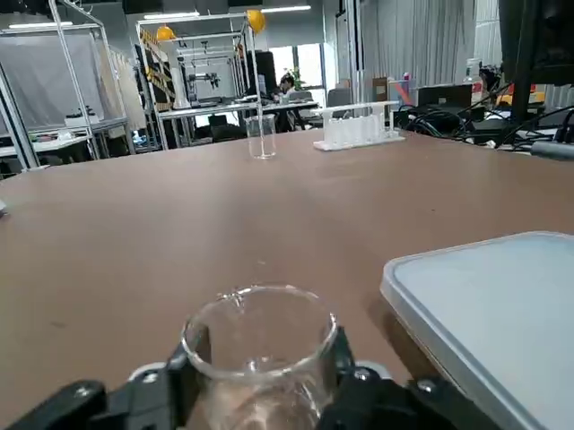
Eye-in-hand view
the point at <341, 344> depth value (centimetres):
12.9
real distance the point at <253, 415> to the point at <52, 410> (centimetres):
5.9
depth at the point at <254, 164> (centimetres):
80.7
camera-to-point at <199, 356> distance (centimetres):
13.1
